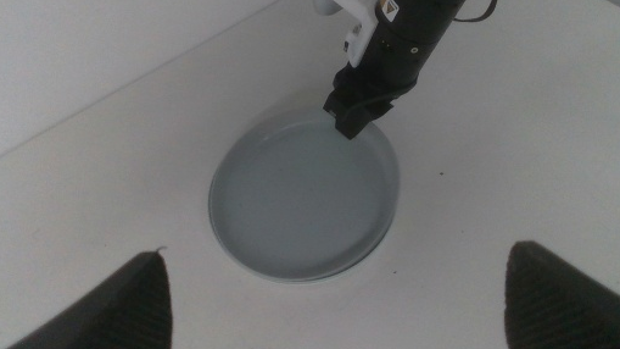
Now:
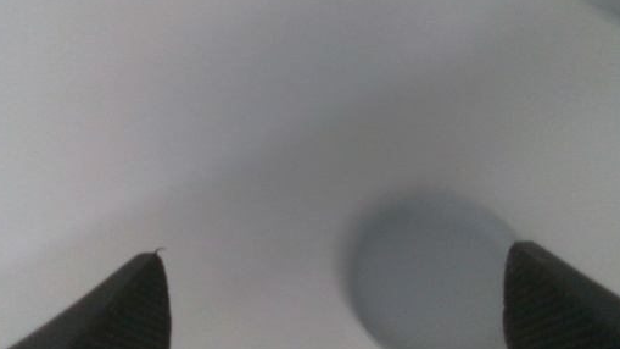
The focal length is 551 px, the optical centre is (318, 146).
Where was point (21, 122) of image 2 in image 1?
out of view
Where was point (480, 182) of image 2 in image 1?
hidden
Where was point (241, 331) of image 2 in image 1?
hidden
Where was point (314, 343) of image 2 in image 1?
[214, 291]
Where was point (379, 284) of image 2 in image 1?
[273, 225]
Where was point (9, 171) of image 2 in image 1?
out of view
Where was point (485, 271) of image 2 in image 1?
[372, 200]
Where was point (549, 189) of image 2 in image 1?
[428, 114]
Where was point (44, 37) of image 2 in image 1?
out of view
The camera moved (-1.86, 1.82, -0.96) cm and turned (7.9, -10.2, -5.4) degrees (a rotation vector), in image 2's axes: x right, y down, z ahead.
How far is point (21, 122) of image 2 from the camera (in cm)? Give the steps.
Match in image 1: out of view, so can't triangulate
Depth by eye ~ 55.6 cm
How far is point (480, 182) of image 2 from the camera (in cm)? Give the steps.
Match in image 1: hidden, so can't triangulate
Depth by eye ~ 62.7 cm
